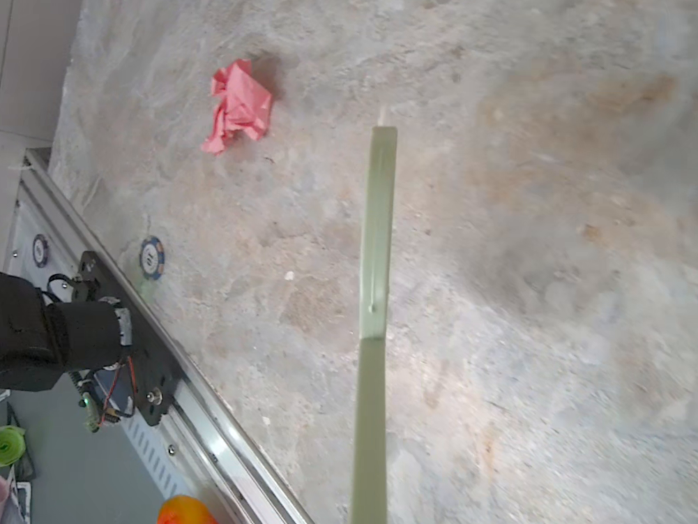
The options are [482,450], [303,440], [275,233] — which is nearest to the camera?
[482,450]

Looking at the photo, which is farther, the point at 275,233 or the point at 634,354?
the point at 275,233

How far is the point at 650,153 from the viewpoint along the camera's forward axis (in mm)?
220

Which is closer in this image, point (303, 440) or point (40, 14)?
point (303, 440)

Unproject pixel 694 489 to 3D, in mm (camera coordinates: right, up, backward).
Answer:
(155, -96, -201)

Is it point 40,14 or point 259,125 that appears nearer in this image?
point 259,125

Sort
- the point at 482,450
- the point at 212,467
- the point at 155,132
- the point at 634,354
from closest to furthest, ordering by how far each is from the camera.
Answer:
the point at 634,354 → the point at 482,450 → the point at 212,467 → the point at 155,132

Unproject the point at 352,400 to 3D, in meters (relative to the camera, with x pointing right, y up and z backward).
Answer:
(0.002, -0.090, -0.315)

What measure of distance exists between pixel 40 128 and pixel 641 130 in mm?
692

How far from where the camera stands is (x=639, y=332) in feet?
0.714

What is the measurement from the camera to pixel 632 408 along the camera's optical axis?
217 millimetres

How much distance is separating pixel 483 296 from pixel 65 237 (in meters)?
0.516

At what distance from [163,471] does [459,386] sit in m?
0.321

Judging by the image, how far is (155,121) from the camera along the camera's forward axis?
46.1 centimetres

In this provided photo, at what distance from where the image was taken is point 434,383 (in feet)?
0.916

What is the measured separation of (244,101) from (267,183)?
2.21 inches

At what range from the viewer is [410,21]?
298 mm

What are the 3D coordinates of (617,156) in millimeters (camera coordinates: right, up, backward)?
(127, 45, -227)

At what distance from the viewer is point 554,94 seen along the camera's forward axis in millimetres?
246

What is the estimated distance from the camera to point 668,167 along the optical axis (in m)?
0.215

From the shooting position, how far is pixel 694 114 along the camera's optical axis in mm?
210

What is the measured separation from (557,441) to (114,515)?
0.480m
